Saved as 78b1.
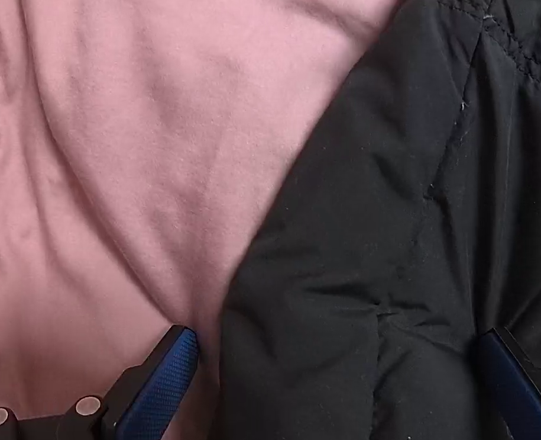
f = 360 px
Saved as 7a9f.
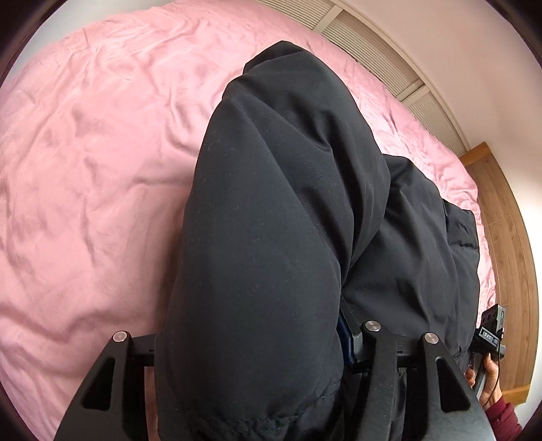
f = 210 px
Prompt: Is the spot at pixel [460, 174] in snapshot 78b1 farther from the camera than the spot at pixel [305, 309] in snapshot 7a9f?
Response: yes

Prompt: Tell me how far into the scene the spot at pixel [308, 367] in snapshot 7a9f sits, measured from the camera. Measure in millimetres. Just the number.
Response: 57

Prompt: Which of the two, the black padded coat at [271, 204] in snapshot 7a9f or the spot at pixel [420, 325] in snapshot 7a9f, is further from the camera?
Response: spot at pixel [420, 325] in snapshot 7a9f

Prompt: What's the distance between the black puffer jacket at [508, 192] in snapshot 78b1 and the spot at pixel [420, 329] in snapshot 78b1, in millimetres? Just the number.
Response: 55

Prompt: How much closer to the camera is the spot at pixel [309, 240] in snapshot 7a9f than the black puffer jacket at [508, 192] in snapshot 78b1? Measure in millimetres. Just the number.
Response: 30

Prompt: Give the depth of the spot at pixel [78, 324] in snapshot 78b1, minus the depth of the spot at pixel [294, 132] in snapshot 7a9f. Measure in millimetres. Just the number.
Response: 22

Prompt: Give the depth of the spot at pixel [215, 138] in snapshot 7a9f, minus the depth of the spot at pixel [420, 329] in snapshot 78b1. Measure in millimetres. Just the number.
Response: -23

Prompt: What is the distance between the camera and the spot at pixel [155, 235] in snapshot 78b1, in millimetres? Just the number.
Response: 102

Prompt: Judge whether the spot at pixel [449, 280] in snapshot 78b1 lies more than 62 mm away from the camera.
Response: yes

